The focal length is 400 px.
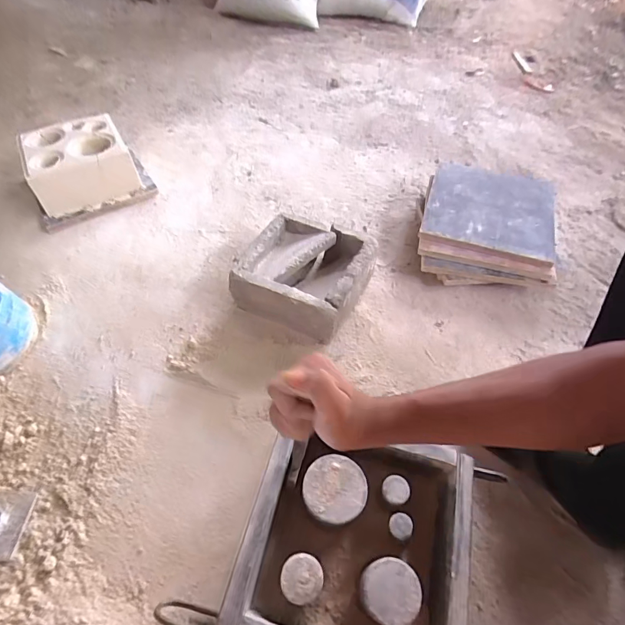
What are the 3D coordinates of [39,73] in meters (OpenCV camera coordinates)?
(-0.829, -0.725, 1.210)

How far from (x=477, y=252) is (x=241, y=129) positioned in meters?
0.69

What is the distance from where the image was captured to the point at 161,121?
3.535 feet

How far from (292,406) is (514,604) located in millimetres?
438

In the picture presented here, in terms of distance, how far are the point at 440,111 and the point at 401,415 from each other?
115.9cm

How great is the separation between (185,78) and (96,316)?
0.86 m

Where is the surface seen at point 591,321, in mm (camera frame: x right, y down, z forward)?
(542, 18, 774)

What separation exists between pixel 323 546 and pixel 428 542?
0.425 ft

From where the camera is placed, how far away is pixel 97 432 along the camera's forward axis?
617 mm

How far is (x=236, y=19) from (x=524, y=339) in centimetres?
152.9

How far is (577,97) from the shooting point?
4.639 ft

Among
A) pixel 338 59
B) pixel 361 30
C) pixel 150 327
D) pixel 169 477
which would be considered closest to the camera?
pixel 169 477

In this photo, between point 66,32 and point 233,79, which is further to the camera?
point 66,32

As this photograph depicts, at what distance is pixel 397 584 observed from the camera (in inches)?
16.20

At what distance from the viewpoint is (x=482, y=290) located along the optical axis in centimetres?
79.1

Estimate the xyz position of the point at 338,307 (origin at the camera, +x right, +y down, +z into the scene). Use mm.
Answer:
(43, -8, 661)

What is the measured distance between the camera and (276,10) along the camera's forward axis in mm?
1423

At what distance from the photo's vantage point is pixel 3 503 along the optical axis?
553 mm

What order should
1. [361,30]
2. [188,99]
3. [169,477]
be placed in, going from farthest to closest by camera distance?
[361,30] → [188,99] → [169,477]

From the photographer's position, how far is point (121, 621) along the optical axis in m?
0.47

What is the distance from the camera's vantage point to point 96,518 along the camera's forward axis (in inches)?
21.45

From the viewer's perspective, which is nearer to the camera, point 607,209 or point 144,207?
point 144,207

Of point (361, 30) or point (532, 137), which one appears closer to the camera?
point (532, 137)
